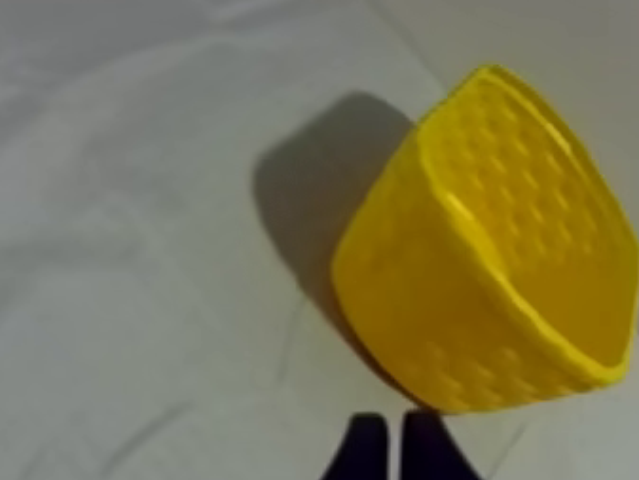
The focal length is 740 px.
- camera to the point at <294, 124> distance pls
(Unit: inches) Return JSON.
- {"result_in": 20.6}
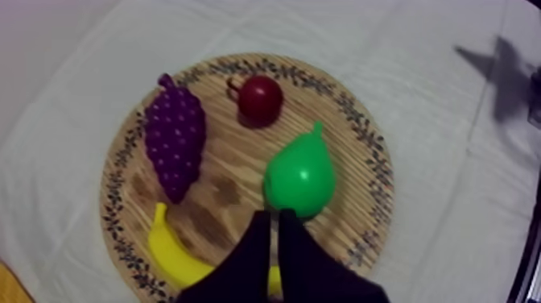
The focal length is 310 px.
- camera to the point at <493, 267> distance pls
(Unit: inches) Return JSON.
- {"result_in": 10.7}
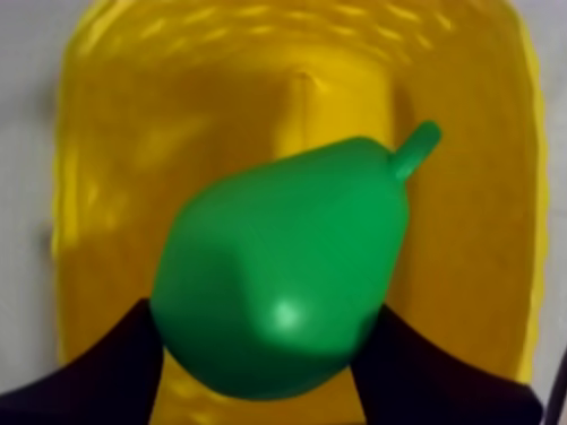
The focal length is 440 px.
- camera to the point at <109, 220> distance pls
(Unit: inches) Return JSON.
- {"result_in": 7.6}
